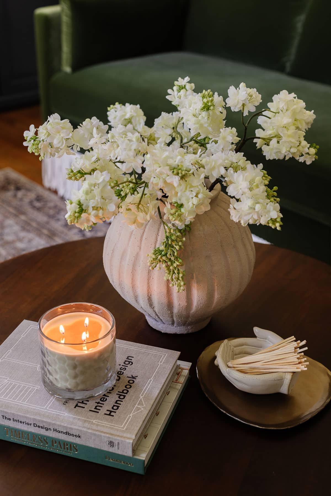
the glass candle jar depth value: 40.0 inches
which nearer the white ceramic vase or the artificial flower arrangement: the artificial flower arrangement
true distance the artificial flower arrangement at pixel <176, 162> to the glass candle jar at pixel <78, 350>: 10.8 inches
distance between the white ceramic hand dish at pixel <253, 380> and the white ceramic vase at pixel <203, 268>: 6.9 inches
